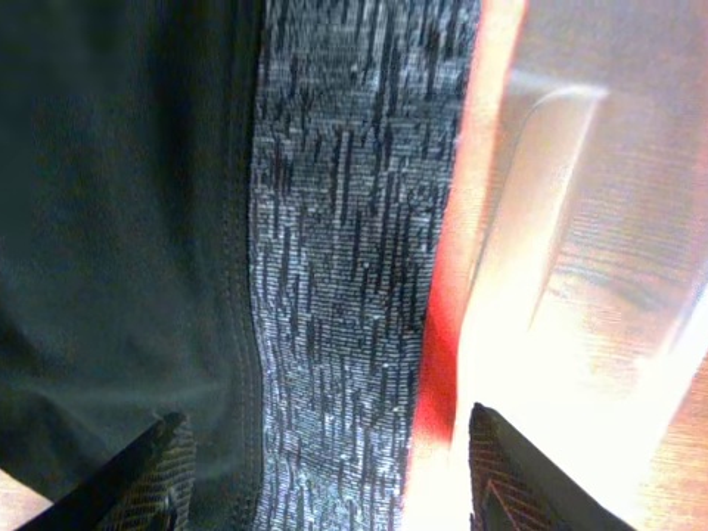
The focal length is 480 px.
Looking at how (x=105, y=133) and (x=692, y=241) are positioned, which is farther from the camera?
(x=692, y=241)

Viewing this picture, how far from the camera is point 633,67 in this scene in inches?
7.93

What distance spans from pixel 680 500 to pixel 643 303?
136 millimetres

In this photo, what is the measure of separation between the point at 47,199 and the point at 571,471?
0.31 metres

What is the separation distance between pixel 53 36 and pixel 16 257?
0.10m

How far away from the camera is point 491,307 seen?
23.7 centimetres

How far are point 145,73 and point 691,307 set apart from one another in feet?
0.89

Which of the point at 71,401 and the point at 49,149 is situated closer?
the point at 49,149

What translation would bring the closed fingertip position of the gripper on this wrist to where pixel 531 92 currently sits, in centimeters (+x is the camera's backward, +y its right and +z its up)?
(-10.7, 8.1, 10.5)

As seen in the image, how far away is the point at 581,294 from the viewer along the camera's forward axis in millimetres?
239

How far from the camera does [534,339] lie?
0.807 feet

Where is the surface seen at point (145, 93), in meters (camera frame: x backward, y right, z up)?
(-0.190, -0.086, 0.071)

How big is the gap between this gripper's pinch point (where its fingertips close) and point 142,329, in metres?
0.15

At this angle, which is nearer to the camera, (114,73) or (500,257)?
(114,73)

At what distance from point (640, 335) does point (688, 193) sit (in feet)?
0.23

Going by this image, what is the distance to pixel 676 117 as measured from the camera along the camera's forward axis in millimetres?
211

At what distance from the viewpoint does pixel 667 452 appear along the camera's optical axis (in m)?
0.28

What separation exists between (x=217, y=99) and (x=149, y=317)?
107 millimetres

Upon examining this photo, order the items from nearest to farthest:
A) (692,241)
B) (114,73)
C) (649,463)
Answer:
1. (114,73)
2. (692,241)
3. (649,463)

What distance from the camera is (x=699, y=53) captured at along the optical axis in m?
0.20

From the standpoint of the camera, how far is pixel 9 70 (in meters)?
0.18

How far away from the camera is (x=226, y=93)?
171mm

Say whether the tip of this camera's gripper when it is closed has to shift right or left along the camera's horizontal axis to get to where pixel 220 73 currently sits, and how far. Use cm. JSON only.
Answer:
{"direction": "left", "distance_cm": 4.0}

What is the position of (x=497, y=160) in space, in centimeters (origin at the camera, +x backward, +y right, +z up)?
(-21.2, 6.1, 4.5)

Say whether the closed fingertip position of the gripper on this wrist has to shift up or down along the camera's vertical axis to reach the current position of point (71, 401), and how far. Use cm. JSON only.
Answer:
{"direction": "down", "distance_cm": 3.6}

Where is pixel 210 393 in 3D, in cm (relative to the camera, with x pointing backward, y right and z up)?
(-20.9, -6.5, -5.7)

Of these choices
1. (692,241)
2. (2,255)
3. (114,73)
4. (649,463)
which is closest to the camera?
(114,73)
